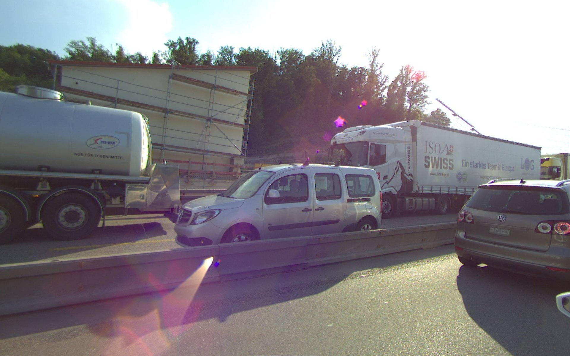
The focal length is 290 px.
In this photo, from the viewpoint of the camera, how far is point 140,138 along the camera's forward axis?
747cm

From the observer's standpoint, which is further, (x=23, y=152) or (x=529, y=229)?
(x=23, y=152)

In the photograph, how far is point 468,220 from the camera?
15.3 ft

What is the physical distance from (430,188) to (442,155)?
1.80 metres

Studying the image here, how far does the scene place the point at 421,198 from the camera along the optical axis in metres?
12.9

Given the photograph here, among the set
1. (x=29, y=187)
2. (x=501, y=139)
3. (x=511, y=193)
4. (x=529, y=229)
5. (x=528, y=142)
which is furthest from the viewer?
(x=528, y=142)

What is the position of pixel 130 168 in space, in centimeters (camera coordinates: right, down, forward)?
(-395, -29, 736)

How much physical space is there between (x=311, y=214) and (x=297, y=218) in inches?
15.1

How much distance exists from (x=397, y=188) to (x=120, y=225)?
993 centimetres

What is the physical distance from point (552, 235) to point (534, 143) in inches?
814

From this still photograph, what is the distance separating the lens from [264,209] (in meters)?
5.27

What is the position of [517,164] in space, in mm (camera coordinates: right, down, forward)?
(14355, -938, 18188)

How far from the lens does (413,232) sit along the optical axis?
6621 mm

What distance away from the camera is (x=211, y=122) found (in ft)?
63.0

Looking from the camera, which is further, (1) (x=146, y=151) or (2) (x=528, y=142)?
(2) (x=528, y=142)

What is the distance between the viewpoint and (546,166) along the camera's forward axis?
910 inches

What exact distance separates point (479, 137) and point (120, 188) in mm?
16917

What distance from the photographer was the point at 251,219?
5.19 m

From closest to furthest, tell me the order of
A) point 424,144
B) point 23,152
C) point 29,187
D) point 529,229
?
point 529,229 < point 23,152 < point 29,187 < point 424,144

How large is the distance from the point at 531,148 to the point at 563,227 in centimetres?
2002

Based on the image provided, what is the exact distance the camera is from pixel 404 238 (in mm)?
6412

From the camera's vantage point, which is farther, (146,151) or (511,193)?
(146,151)

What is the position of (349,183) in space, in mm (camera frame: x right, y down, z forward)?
(1397, 79, 6507)
